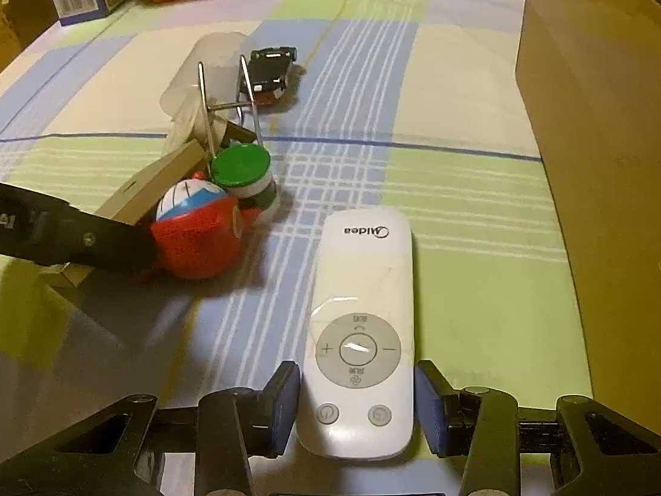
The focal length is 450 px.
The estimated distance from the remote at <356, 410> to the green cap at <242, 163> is 13cm.
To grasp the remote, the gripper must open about 4cm.
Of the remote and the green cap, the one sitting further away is the green cap.
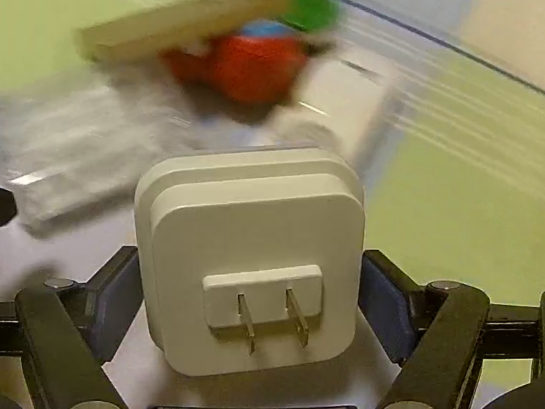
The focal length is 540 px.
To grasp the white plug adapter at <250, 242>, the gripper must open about 5cm.
